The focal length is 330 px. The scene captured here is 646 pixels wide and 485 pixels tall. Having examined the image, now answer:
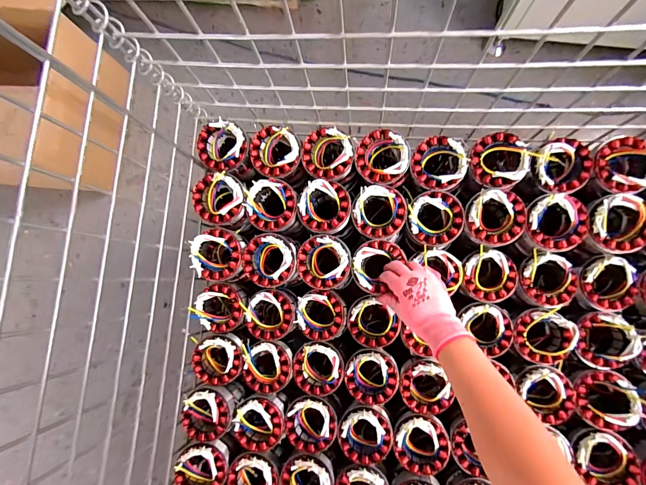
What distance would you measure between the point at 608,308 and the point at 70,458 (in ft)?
2.477

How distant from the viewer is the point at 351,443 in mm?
552

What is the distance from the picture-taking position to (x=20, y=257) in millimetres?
286

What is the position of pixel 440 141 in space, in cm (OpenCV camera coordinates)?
(19.0, -16.3, 53.3)

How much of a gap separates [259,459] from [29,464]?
32.8 centimetres

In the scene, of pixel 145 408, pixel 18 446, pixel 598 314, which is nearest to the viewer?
pixel 18 446

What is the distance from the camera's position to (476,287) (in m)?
0.550

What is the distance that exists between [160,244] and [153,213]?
0.047m

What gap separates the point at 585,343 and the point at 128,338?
2.222 feet

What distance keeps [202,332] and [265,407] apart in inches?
7.06

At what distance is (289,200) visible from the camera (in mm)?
546

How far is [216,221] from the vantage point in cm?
55.1

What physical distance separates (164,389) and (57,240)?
297 millimetres

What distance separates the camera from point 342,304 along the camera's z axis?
56.5 cm

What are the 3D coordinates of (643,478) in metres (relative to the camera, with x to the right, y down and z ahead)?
(0.472, 0.348, 0.488)

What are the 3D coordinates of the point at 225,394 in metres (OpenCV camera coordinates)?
(-0.168, 0.261, 0.568)

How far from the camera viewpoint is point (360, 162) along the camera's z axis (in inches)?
21.29

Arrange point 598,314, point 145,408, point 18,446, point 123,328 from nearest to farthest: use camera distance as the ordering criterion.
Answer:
point 18,446 → point 123,328 → point 145,408 → point 598,314

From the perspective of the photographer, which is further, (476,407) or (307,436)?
(307,436)

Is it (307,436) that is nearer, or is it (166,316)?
(166,316)

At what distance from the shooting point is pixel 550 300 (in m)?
0.533

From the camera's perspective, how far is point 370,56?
1.042 meters

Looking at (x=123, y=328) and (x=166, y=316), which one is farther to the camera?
(x=166, y=316)
